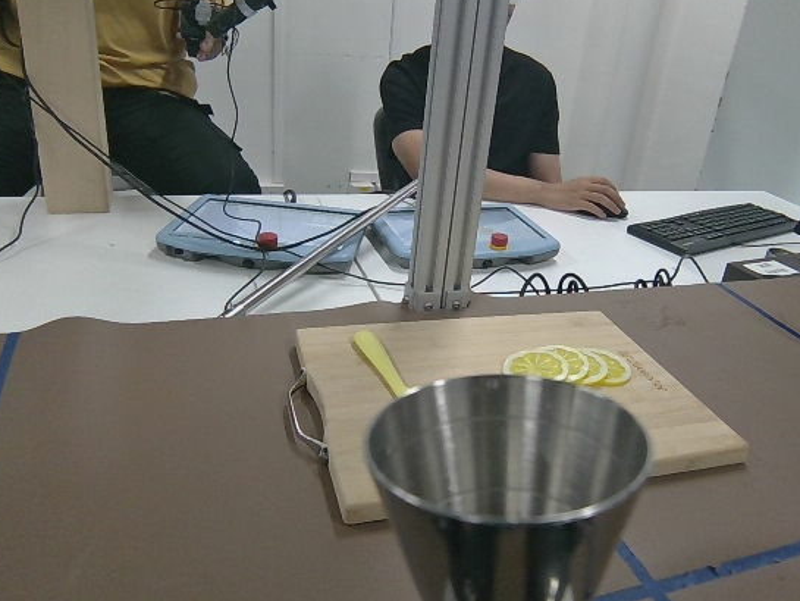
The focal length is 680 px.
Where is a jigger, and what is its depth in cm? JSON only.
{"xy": [508, 476], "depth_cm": 14.8}
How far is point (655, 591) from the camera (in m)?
0.426
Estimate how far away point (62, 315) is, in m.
0.844
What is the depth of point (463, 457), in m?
0.147
